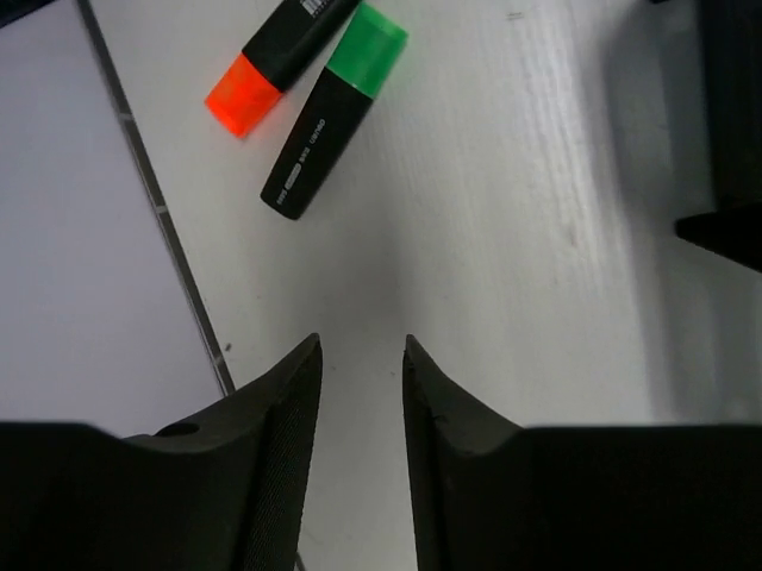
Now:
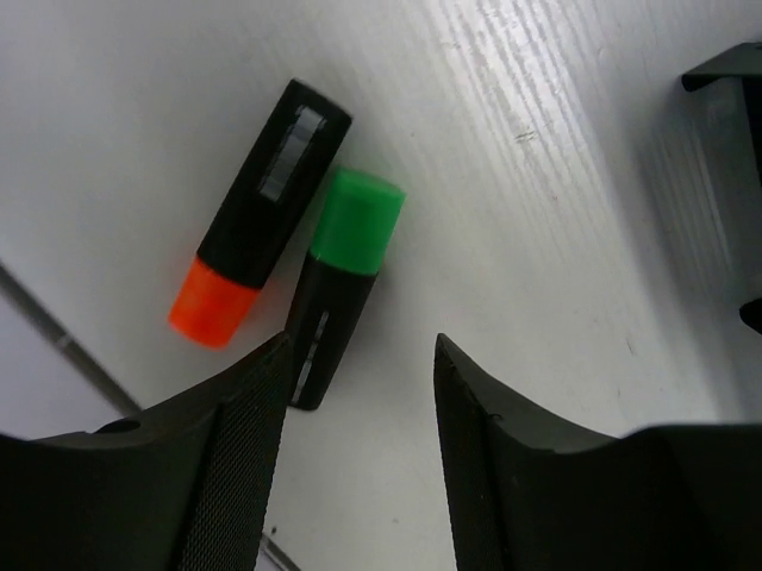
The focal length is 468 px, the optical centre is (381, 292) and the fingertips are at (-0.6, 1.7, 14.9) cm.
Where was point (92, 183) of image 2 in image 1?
out of view
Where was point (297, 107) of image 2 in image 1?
out of view
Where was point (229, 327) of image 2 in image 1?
[250, 119]
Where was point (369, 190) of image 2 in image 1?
[383, 21]
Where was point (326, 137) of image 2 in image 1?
out of view
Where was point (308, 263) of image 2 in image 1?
[323, 75]
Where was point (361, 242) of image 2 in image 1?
[367, 62]
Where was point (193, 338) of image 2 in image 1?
[222, 124]
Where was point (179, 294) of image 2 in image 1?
[219, 82]
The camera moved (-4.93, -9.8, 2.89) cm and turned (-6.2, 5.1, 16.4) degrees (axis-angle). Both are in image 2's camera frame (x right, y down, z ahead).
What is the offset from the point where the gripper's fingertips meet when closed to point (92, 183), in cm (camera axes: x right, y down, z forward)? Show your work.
Match in image 1: out of view, so can't triangulate
Estimated depth ≈ 17.2 cm
Right of the camera ≈ -10.8 cm
Down from the camera ≈ -4.1 cm
From the fingertips = (right, down, depth) − fingertips = (-10.8, -4.1, 17.2) − (-0.6, 1.7, 14.9) = (-10.2, -5.8, 2.3) cm
Between the fingers? no
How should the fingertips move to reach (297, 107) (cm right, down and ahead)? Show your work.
Match in image 1: out of view, so can't triangulate
Estimated depth ≈ 15.0 cm
Right of the camera = (x − centre x) × depth / focal length = (297 − 381) × 15.0 / 468 = -2.7 cm
Down from the camera = (y − centre y) × depth / focal length = (107 − 292) × 15.0 / 468 = -5.9 cm
From the fingertips = (right, down, depth) − fingertips = (-2.7, -5.9, 15.0) − (-0.6, 1.7, 14.9) = (-2.1, -7.6, 0.1) cm
Between the fingers? no
